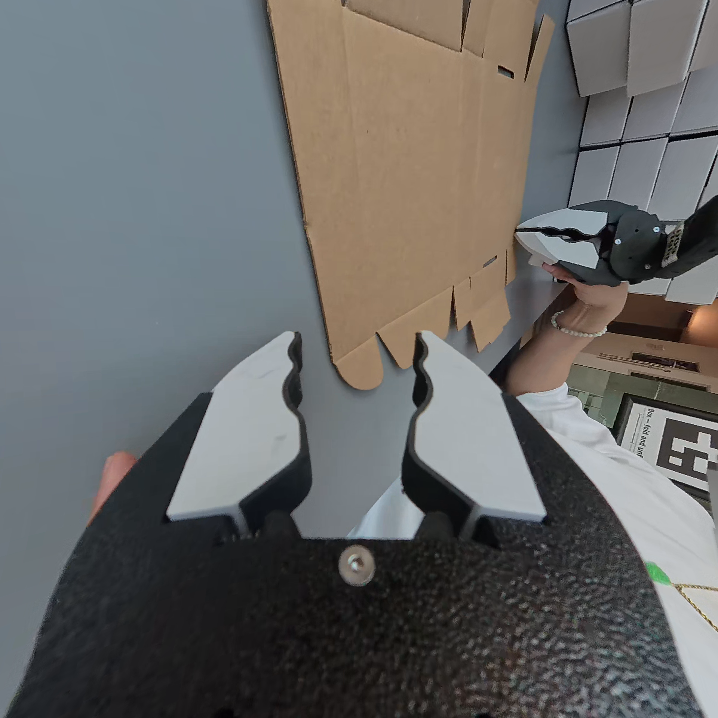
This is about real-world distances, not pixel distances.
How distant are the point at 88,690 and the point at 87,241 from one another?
0.315 ft

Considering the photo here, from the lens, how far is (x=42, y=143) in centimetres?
7.3

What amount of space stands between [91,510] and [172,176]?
110 mm

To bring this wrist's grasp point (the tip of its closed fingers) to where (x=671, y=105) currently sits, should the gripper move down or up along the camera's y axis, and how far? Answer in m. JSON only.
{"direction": "up", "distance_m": 0.338}

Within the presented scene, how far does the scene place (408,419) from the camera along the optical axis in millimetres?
258

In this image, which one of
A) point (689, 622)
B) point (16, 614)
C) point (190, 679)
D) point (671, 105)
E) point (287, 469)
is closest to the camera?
point (190, 679)

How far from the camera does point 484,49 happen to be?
0.212 m

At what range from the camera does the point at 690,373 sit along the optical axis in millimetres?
4023

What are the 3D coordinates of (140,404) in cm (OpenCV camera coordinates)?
(-7.4, 1.5, 10.2)

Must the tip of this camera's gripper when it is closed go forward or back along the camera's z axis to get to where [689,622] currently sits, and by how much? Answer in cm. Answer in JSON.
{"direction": "forward", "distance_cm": 13.9}

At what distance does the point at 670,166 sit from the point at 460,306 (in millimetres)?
456

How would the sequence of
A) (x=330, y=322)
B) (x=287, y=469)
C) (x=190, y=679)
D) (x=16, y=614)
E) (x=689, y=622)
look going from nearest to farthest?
(x=190, y=679), (x=287, y=469), (x=16, y=614), (x=330, y=322), (x=689, y=622)

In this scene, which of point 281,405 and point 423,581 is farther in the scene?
point 281,405

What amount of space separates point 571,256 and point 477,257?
13.5cm

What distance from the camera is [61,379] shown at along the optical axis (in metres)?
0.085

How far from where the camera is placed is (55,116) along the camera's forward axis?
74 mm

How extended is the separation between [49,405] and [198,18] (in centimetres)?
12.2

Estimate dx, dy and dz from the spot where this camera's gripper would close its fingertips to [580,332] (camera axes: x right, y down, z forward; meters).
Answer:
(0.320, -0.028, 0.290)

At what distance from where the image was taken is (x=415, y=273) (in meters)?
0.212

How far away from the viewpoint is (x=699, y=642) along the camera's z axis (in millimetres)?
271

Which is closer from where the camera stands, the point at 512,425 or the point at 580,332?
the point at 512,425

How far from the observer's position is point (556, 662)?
0.130 ft

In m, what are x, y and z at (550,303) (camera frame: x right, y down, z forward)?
(0.402, -0.116, 0.631)

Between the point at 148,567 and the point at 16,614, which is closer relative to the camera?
the point at 148,567

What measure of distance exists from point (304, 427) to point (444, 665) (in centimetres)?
5.2

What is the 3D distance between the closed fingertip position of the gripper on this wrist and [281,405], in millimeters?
66

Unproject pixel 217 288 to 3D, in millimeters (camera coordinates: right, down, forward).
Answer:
(-53, -26, 112)
